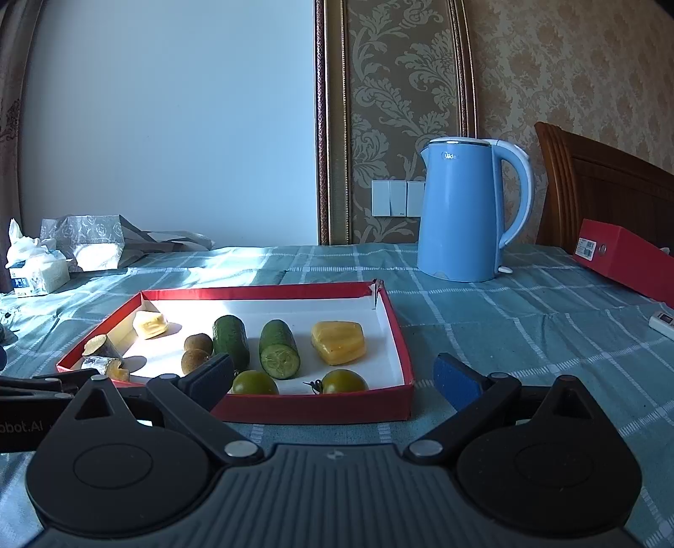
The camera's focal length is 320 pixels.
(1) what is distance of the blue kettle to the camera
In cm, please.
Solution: 46.2 cm
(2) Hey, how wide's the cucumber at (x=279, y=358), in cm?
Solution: 3.2 cm
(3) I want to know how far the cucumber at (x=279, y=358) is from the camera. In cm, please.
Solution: 25.4 cm
